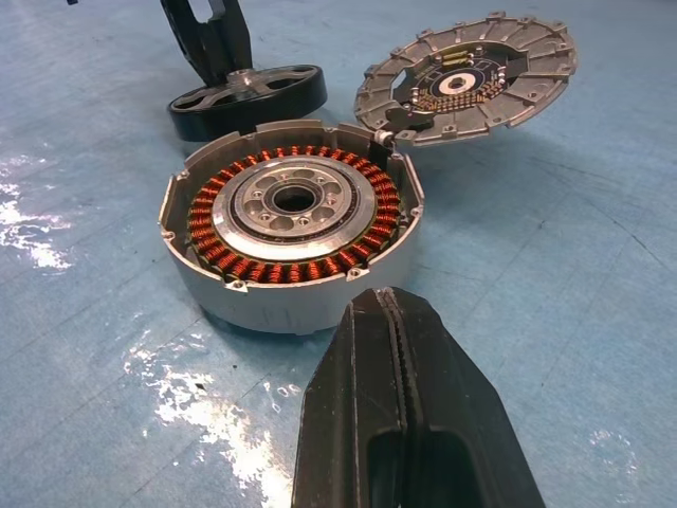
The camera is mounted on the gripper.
Tell me the distance between the spot at pixel (136,116) and the spot at pixel (281,195). Answer in mm. about 153 mm
Determine whether the lid is positioned at a distance of less than 300 mm from the camera. yes
If you stretched a string from the spot at pixel (545,321) straight to the spot at pixel (216,255), how long would it be (mm)? about 120 mm
